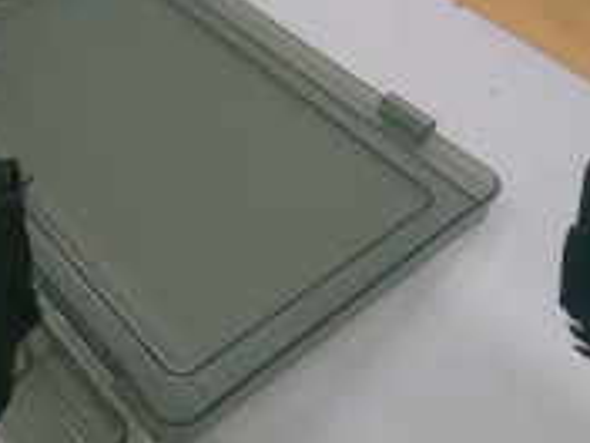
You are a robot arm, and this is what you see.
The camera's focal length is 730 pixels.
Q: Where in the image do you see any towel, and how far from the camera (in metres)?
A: I don't see the towel anywhere in the frame.
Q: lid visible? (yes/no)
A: Yes.
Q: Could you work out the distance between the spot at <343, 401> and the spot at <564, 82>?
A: It's about 0.160 metres.
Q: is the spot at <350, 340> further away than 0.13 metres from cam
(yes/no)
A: Yes.
